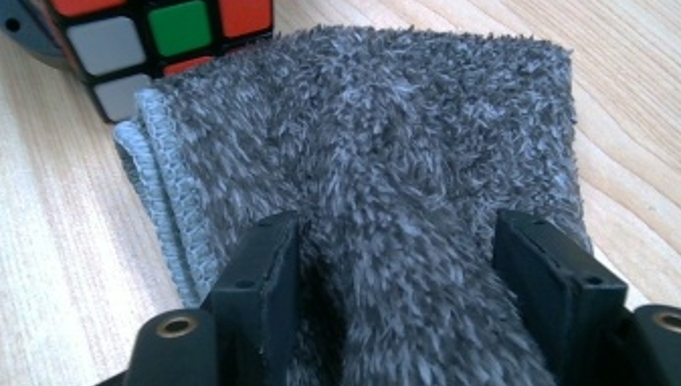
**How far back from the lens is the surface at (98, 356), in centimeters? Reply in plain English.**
In camera coordinates, the surface at (98, 356) has a depth of 10.8 cm.

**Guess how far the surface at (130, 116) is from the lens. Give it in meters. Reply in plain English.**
The surface at (130, 116) has a depth from the camera of 0.141 m.

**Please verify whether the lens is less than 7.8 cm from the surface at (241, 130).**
No

